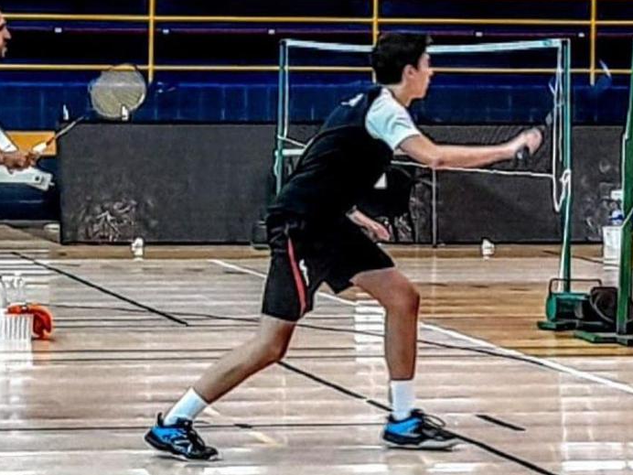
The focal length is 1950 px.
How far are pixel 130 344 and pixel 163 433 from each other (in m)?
3.70

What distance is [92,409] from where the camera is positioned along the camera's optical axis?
8549mm

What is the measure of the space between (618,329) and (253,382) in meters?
2.76

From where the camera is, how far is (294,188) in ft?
24.6

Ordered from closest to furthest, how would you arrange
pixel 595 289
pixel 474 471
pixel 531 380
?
pixel 474 471 < pixel 531 380 < pixel 595 289

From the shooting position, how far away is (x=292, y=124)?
19.4 m

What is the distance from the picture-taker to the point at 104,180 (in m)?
19.1

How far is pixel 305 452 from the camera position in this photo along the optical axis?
752cm

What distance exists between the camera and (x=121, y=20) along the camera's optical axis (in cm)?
2167

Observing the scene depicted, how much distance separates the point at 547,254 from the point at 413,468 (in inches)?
456

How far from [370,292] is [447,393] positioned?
1833 mm

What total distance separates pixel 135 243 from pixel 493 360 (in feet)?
27.6

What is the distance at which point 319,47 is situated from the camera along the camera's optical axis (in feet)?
57.1

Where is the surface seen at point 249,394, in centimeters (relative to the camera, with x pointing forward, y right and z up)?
(910, -31, -74)

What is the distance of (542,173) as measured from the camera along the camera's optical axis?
19876mm

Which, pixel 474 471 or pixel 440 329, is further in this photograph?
pixel 440 329

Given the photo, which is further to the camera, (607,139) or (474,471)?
(607,139)

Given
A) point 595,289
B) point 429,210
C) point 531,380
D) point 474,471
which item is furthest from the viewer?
point 429,210

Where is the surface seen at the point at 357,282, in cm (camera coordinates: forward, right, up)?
(747, 16, -17)

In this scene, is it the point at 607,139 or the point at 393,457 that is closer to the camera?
the point at 393,457

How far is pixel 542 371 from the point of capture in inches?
397

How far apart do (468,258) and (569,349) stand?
700 centimetres

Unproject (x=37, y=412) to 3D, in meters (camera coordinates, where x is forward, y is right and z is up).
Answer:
(8.46, -1.22, -0.76)
